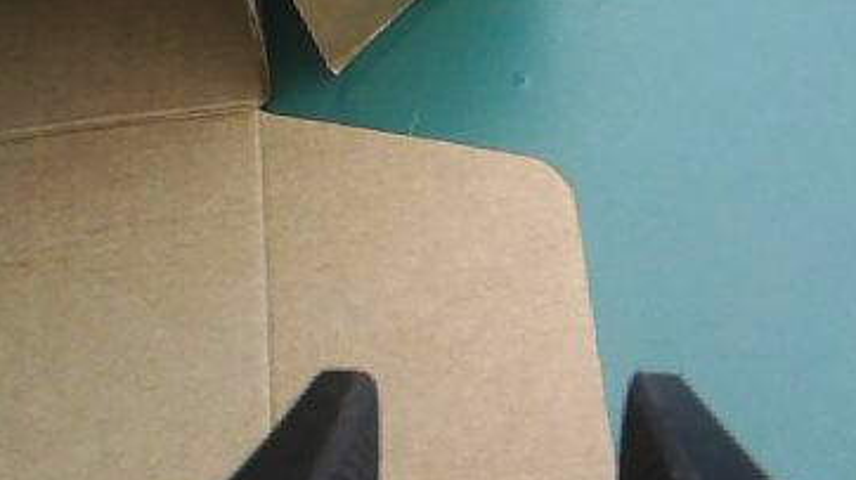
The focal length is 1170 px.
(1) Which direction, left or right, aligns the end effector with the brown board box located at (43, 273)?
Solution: Left.
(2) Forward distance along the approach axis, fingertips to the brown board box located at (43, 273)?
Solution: Roughly 21.8 centimeters.
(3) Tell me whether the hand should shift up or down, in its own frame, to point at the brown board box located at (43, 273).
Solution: Down.
